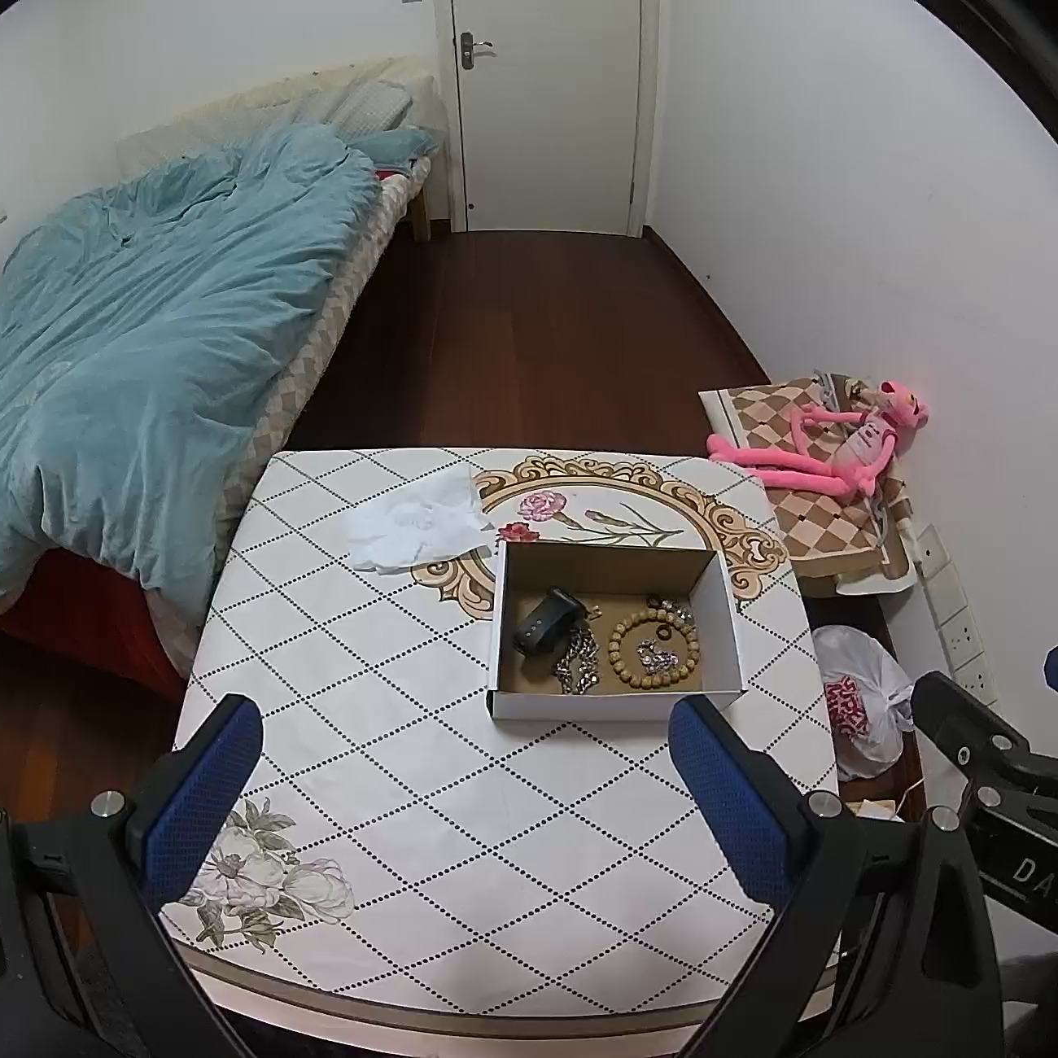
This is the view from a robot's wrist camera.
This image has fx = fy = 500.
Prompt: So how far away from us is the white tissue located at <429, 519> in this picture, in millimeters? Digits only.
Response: 464

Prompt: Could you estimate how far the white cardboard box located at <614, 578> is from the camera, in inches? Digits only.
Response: 15.6

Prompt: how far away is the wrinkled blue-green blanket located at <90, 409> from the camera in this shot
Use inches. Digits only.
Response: 14.8

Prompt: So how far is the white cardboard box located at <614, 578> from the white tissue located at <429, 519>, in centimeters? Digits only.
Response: 17.7

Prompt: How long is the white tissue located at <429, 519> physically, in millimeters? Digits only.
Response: 129

